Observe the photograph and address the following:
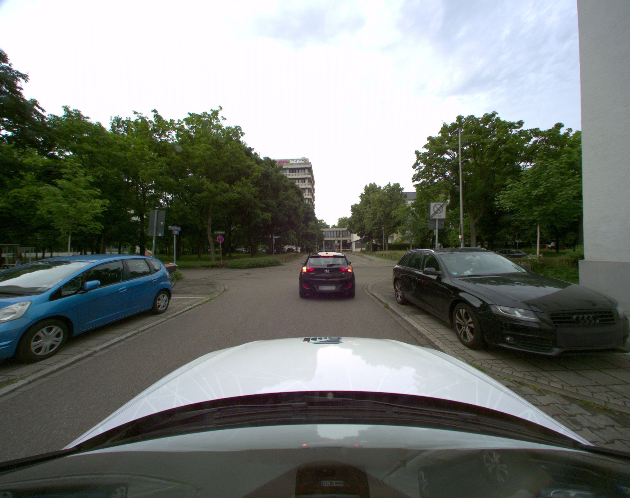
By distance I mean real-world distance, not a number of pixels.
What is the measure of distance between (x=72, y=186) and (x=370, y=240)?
4522 cm

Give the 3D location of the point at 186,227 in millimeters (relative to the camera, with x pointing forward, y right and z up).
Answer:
(27202, -15301, 2285)

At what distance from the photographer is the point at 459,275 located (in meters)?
4.07

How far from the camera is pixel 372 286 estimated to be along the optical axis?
984cm

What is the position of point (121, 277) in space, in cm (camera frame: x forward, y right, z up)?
(518, -435, -66)

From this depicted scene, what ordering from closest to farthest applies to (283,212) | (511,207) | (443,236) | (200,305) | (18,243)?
1. (200,305)
2. (511,207)
3. (283,212)
4. (18,243)
5. (443,236)

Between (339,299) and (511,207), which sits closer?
(339,299)

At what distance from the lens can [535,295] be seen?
2.96m

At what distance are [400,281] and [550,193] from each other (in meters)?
12.4

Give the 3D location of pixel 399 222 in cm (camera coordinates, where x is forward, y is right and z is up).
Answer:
(3868, 1309, 405)

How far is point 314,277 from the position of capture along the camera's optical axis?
7048 mm

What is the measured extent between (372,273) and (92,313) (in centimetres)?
1251

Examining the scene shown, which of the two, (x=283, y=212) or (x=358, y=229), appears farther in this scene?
(x=358, y=229)

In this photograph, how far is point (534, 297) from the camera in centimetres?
281

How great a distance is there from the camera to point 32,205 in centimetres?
2827

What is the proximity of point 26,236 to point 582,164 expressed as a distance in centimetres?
4771

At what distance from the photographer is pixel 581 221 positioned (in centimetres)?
554

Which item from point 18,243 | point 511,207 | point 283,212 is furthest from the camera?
point 18,243

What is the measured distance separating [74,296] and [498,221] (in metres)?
34.3

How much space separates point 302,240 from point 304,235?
149 centimetres

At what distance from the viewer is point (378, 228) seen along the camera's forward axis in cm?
4100

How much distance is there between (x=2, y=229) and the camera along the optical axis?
27637 mm

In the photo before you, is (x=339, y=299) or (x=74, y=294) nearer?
(x=74, y=294)
